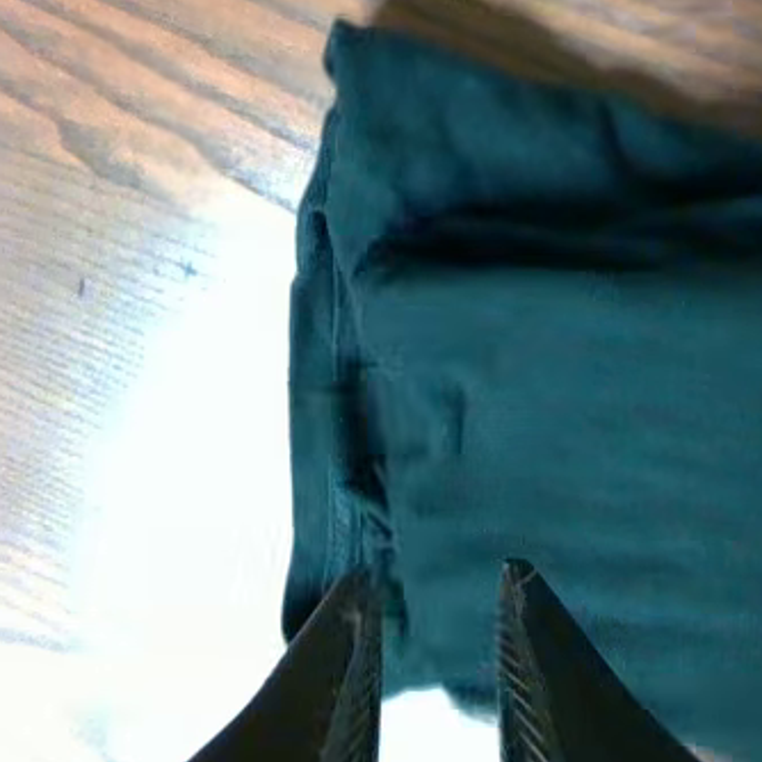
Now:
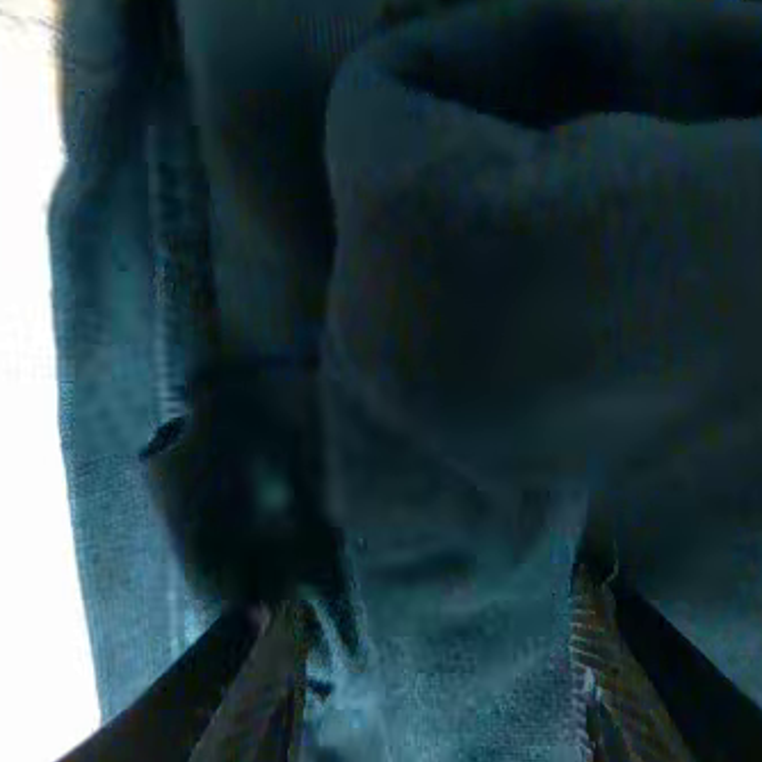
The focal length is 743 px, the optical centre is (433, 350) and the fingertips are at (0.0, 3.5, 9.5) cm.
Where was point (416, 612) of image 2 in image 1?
[407, 483]
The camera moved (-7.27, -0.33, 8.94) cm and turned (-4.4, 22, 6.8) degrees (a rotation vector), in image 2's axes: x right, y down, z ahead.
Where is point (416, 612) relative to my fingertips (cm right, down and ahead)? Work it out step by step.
In image 1: (407, 483)
Lens distortion: small
With the camera's turn undone = (407, 483) rotated by (4.4, -22, -6.8) degrees = (119, 454)
Disparity in x = 119 − 416 = -297 px
Pixels from centre = 119 − 433 = -314 px
Depth = (focal length × move right − pixels from centre × move ahead) / disparity = (743 × (-7.27) − (-314) × 8.94) / (-297) = (-5401.61 − (-2807.16)) / (-297) = -2594.45 / (-297) = 8.7 cm
Right of the camera = (x − centre x) × depth / focal length = (416 − 433) × 8.7 / 743 = -0.2 cm
Down from the camera = (y − centre y) × depth / focal length = (612 − 350) × 8.7 / 743 = 3.1 cm
Offset = (right, down, depth) − fingertips = (-0.2, 3.1, 8.7) − (0.0, 3.5, 9.5) = (-0.2, -0.4, -0.8) cm
Is that point where the fingertips would close? yes
